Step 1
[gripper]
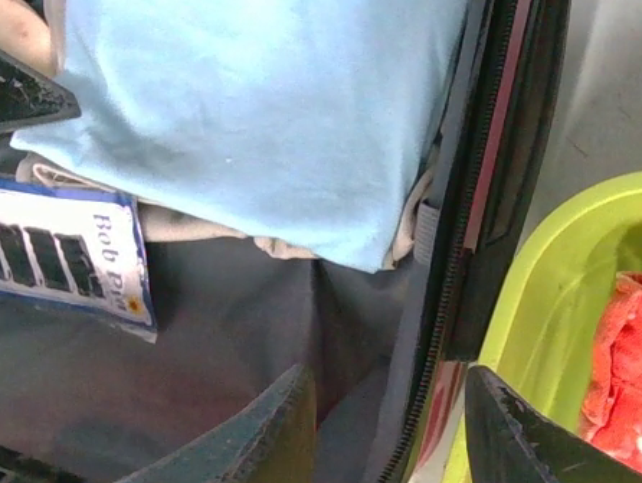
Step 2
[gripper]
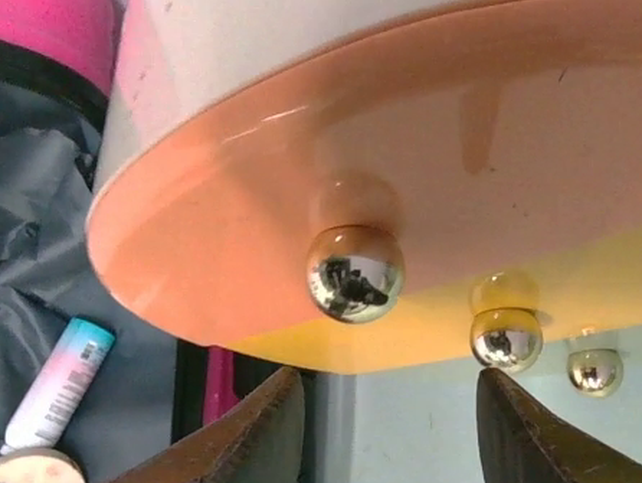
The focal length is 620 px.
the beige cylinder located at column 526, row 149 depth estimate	11.1 cm.
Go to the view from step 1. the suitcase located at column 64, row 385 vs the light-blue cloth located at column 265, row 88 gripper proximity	The light-blue cloth.
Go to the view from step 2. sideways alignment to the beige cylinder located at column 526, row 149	2.5 cm right.
